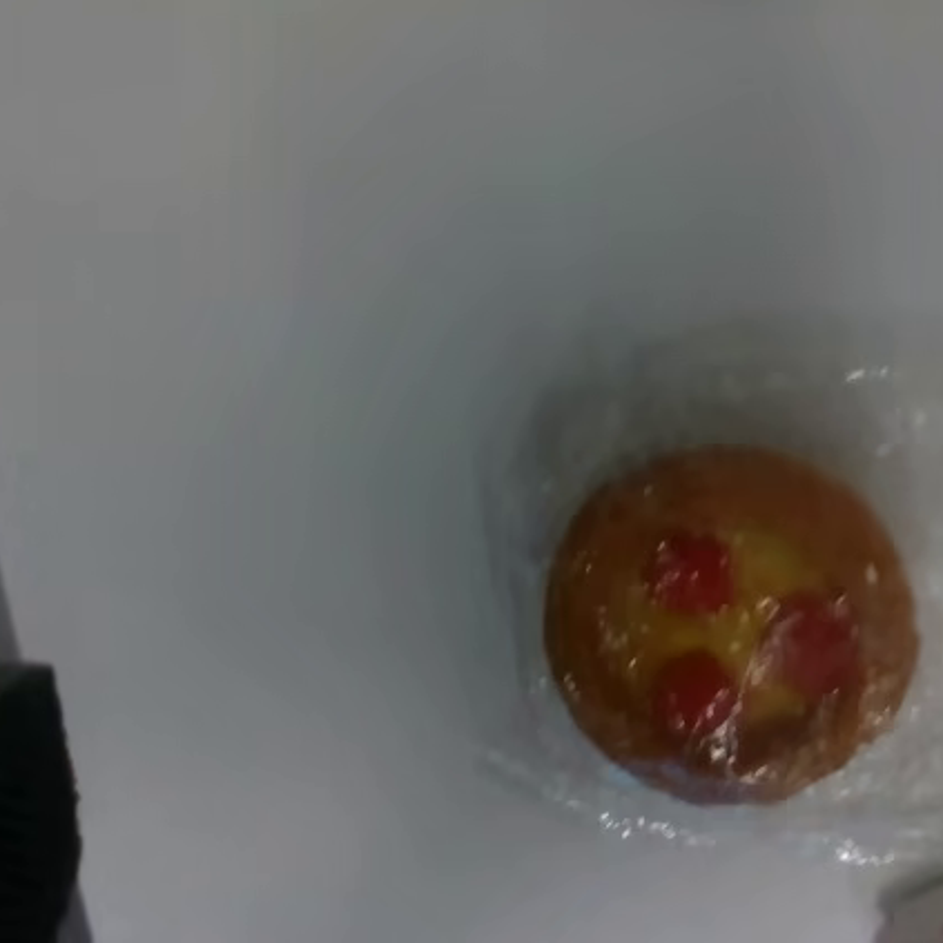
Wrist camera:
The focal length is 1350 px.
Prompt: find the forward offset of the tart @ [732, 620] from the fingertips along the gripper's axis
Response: approximately 12.2 cm

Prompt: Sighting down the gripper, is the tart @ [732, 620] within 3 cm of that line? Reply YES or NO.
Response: NO

